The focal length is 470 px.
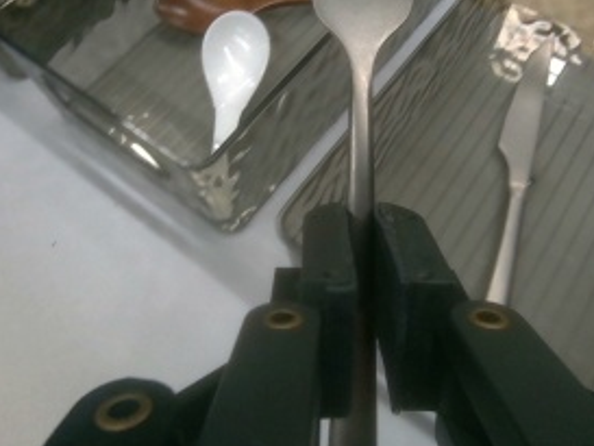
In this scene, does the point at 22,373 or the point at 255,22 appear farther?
the point at 255,22

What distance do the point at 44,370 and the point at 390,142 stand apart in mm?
216

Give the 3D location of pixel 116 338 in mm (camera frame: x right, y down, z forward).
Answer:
(-92, 59, 248)

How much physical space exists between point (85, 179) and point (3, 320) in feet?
0.291

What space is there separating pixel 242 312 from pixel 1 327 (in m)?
0.127

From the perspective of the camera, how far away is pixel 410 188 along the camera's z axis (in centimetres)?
27.0

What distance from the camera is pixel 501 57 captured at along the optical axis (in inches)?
11.95

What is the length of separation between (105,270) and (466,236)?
0.199 m

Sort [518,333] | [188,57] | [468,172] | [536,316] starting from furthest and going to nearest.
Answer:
1. [188,57]
2. [468,172]
3. [536,316]
4. [518,333]

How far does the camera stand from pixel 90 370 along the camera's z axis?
243 mm

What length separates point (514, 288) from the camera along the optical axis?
244 mm

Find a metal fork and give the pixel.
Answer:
[362,79]

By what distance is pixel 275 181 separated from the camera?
0.264 meters

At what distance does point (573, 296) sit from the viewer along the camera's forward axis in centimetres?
24.0

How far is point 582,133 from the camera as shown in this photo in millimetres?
278

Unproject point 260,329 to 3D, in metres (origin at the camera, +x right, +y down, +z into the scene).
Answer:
(-0.005, 0.015, 0.066)

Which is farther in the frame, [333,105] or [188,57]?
[188,57]

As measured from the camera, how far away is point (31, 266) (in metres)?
0.268
